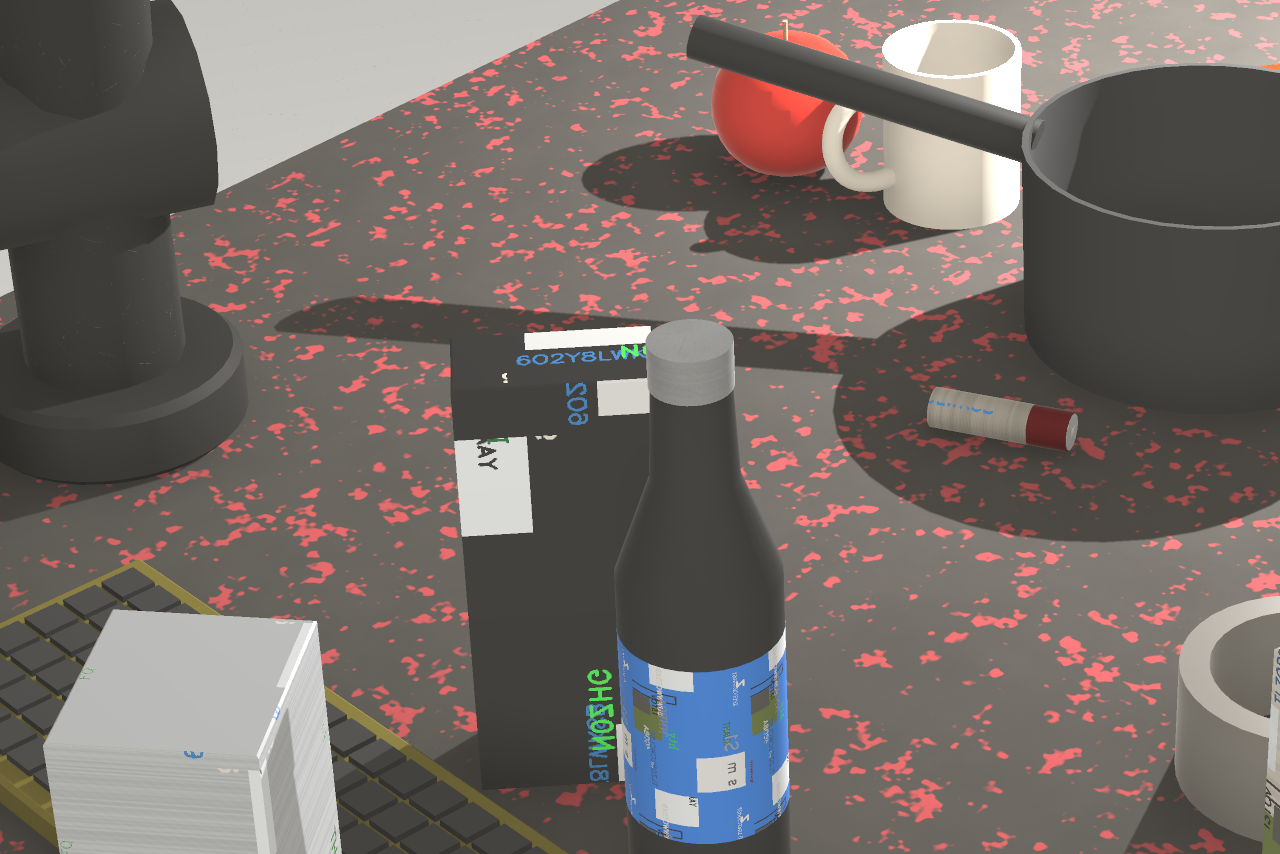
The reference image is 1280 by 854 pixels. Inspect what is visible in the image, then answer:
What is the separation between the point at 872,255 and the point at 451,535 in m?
0.310

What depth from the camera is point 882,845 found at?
4.405ft

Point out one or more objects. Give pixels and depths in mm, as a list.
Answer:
- battery (1002, 419): 1578 mm
- box (548, 542): 1325 mm

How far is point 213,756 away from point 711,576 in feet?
0.736

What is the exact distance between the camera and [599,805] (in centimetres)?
137.1

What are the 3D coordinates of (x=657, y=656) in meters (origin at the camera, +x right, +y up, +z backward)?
(0.006, -0.080, -1.246)

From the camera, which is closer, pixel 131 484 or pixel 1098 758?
pixel 1098 758

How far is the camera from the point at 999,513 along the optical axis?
153.8cm

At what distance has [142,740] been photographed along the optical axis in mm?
1080

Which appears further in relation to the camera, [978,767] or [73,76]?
[73,76]

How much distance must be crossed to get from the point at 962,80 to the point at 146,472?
0.441 metres

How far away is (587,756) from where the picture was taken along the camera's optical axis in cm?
137.6

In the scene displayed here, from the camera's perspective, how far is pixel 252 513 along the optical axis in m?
1.564

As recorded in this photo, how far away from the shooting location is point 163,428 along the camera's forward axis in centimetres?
158.0

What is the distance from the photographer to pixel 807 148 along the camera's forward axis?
1.785 metres

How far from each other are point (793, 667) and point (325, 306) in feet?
1.259

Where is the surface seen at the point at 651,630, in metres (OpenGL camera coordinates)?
(0.004, -0.071, -1.242)

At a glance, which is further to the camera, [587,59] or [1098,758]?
[587,59]
